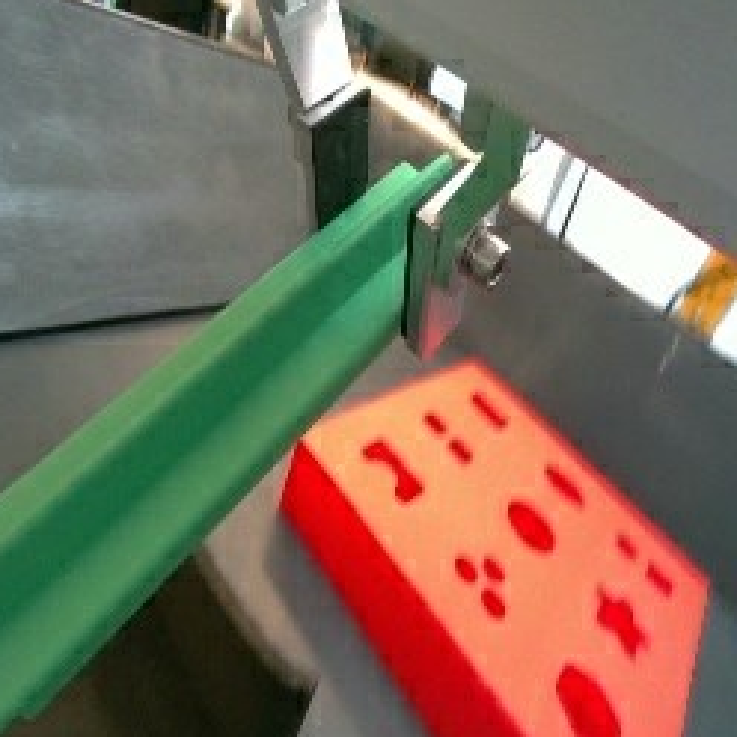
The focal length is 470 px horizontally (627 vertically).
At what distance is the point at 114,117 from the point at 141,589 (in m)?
0.386

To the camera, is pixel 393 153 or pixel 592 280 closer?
pixel 592 280

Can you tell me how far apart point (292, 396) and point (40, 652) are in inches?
2.57

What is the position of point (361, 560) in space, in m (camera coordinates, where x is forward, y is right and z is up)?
(0.267, -0.004, -0.083)

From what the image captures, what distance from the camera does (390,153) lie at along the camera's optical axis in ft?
2.069

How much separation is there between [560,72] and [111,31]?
0.457 m

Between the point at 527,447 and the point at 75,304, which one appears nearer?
the point at 75,304

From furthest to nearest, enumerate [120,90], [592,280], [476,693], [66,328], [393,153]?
1. [393,153]
2. [592,280]
3. [120,90]
4. [66,328]
5. [476,693]

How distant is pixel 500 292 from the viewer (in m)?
0.550

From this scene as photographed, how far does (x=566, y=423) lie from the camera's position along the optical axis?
509 millimetres

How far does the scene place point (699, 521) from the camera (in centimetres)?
44.6

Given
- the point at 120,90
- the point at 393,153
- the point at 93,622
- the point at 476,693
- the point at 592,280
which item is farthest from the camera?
the point at 393,153

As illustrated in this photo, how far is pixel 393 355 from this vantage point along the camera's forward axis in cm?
51.6

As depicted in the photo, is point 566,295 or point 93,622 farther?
point 566,295

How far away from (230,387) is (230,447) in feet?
0.036

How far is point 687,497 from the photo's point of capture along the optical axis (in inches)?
17.76

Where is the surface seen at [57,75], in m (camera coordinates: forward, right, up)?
(0.357, -0.245, 0.173)

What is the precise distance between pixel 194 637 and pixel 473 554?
15.8cm

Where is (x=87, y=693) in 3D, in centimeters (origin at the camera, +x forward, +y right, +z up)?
(19.5, -12.1, -10.5)

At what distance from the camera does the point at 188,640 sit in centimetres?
21.2

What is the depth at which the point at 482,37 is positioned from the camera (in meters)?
0.070

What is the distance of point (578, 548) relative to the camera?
0.321 meters

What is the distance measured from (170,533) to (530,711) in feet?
0.637
